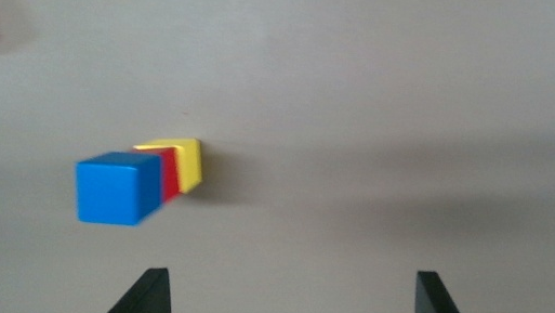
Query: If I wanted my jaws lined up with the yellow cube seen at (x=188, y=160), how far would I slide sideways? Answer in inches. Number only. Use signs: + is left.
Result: 5.0
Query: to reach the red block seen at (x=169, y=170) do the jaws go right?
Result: No.
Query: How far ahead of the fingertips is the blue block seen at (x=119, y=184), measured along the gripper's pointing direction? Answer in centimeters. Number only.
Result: 16.2
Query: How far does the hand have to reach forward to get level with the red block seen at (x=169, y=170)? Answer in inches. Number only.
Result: 8.8
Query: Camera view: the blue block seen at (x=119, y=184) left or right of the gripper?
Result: left
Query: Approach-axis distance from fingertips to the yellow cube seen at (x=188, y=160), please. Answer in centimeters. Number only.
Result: 27.2
